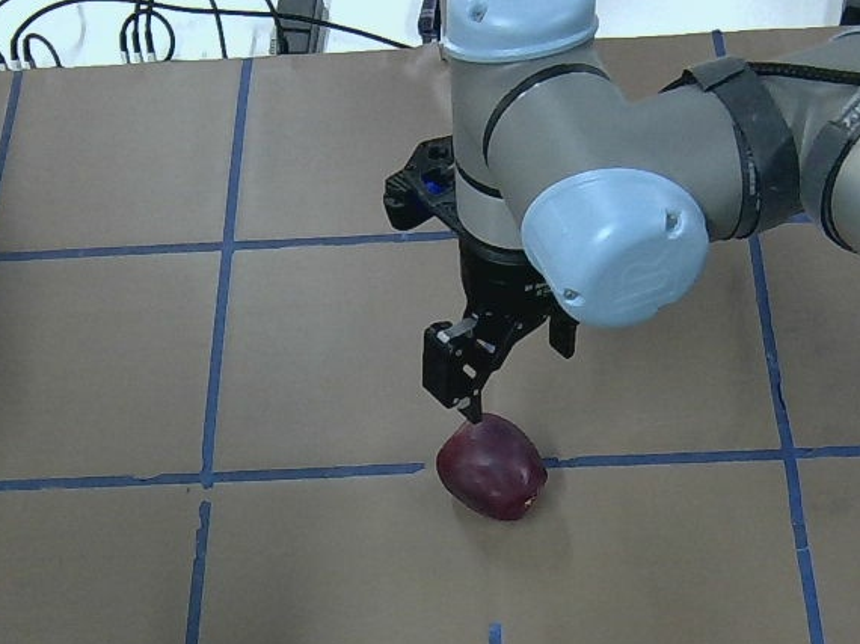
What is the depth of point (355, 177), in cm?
102.4
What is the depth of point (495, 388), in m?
0.913
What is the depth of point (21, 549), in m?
0.875
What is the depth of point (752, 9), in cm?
117.7
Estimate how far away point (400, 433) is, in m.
0.900
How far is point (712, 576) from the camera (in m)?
0.834
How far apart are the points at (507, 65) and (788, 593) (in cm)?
48.7
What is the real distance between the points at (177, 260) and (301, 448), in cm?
24.0
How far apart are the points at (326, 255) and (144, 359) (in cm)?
19.2
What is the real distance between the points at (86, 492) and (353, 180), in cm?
39.0
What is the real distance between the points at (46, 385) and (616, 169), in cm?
65.4
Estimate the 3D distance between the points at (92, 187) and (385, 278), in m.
0.317
